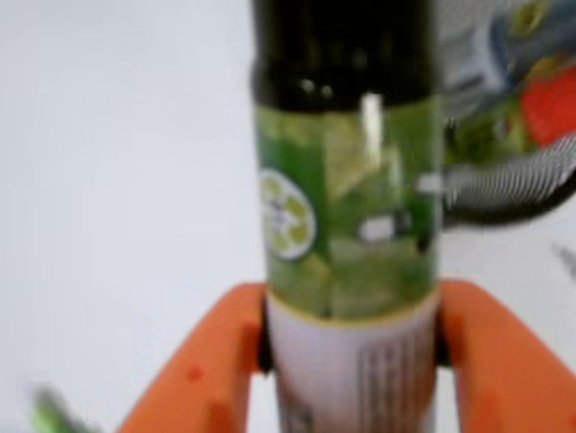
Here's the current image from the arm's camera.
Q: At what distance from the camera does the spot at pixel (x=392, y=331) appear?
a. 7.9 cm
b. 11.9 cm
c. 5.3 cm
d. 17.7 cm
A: a
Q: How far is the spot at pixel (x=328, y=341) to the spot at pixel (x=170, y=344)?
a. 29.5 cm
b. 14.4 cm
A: b
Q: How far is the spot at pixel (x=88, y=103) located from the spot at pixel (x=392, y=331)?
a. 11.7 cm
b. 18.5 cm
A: b
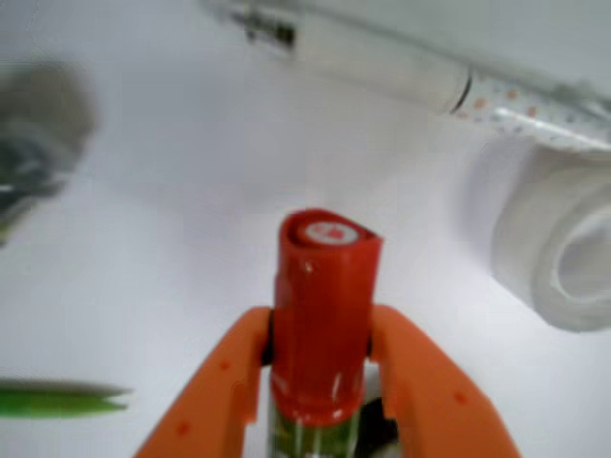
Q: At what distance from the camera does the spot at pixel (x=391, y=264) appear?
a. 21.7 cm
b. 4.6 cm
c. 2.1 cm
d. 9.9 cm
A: d
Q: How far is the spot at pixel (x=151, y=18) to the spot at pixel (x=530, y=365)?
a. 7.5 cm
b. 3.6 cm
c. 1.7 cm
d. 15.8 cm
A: d
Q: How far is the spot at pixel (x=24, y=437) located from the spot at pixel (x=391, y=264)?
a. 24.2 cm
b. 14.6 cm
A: b
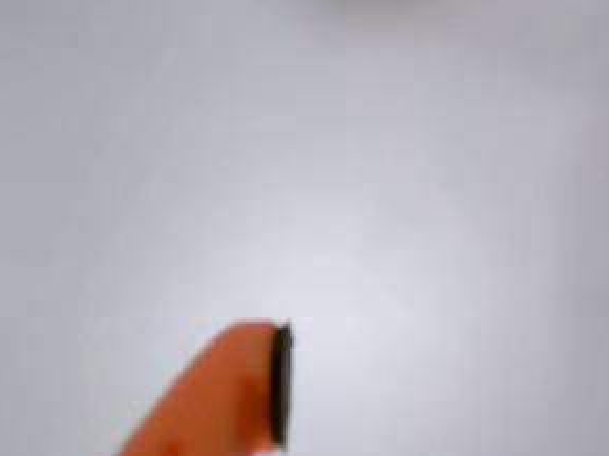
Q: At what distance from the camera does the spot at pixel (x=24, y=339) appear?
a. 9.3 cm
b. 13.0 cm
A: b
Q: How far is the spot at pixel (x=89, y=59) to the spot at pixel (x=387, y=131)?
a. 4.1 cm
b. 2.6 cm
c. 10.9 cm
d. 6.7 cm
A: a
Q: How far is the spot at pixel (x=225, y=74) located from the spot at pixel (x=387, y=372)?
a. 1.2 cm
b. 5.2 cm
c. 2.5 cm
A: b
